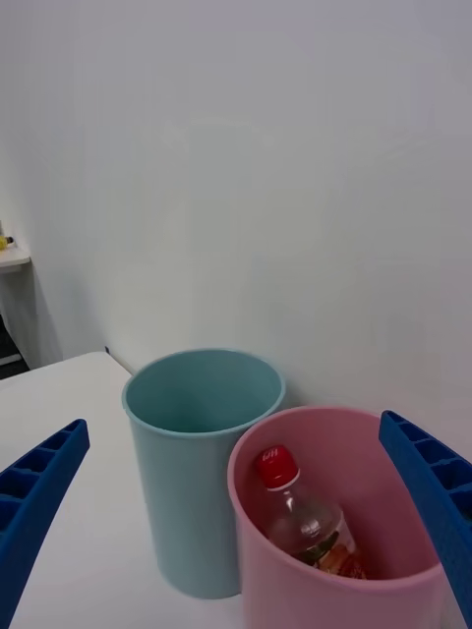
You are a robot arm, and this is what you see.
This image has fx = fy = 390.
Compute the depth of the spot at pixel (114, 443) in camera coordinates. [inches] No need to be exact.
That's 26 in.

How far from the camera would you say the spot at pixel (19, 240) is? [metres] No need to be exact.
I'd say 1.62 m.

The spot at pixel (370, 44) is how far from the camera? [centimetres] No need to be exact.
28 cm.

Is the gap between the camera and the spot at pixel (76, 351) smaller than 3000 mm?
yep

